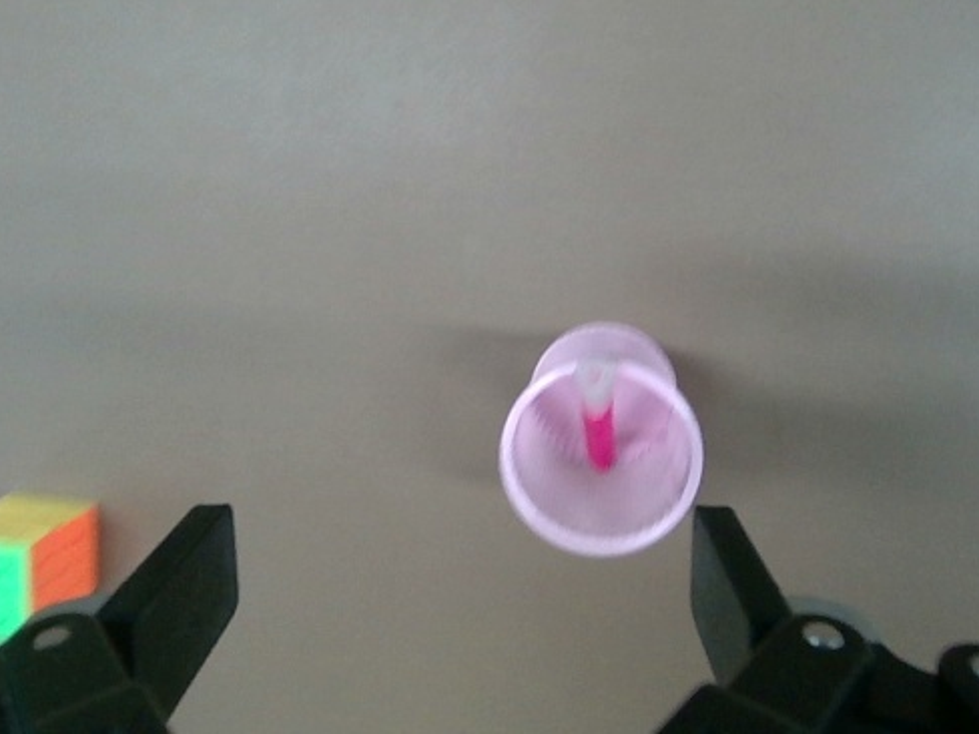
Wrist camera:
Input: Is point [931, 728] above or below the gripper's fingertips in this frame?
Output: Below
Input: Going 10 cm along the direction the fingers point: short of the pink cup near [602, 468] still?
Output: Yes
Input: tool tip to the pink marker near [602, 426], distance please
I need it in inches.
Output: 8.9 in
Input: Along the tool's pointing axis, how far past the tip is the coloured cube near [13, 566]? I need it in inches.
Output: 10.3 in
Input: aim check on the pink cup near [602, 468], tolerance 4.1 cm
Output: No
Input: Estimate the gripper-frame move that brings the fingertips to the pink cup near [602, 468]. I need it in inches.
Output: 2.3 in right, 2.9 in down, 10.2 in forward
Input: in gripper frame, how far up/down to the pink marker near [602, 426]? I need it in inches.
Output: 1.5 in down
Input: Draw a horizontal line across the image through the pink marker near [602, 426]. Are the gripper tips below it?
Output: Yes
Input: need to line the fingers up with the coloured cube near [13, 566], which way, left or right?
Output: Left
